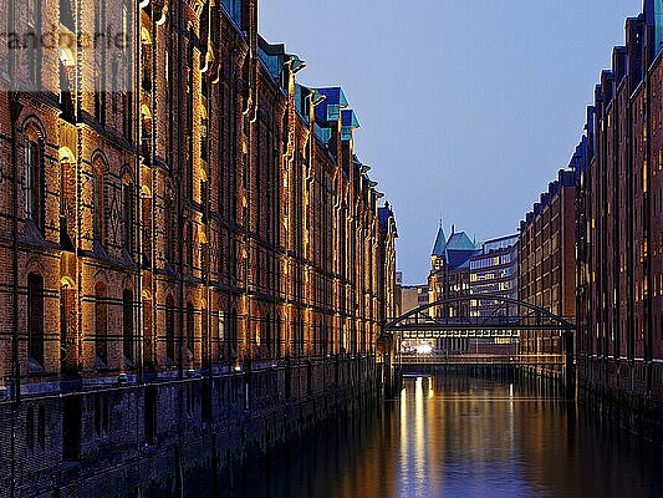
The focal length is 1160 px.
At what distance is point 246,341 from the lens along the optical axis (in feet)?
153

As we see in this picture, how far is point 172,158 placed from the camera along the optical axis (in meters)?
35.8

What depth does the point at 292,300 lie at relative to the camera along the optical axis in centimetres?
5930

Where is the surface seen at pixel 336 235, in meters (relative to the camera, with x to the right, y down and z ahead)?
(0.34, -0.89, 79.69)

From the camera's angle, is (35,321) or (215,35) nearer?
(35,321)

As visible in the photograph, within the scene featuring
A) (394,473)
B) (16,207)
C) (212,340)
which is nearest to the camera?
(16,207)

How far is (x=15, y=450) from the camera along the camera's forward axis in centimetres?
2176

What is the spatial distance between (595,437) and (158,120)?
126ft

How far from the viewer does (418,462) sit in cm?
5244

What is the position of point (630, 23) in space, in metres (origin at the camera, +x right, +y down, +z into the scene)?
(19.04, -14.40, 74.49)

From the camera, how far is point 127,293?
30.5 metres

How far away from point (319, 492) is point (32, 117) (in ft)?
69.7

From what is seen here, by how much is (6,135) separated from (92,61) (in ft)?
19.9

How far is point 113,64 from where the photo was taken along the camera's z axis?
30.1 m

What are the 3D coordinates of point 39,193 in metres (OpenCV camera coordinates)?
(-6.19, -1.17, 24.62)

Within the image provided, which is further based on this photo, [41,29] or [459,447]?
[459,447]

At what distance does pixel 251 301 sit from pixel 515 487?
13206mm

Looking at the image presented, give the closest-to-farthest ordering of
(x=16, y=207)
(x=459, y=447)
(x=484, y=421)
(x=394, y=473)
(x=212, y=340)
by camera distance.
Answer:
(x=16, y=207) < (x=212, y=340) < (x=394, y=473) < (x=459, y=447) < (x=484, y=421)

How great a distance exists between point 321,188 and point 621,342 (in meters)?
21.7

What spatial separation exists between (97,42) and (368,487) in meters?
21.3

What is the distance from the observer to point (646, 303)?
2556 inches

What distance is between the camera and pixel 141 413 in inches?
1197

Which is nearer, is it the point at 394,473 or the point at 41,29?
the point at 41,29
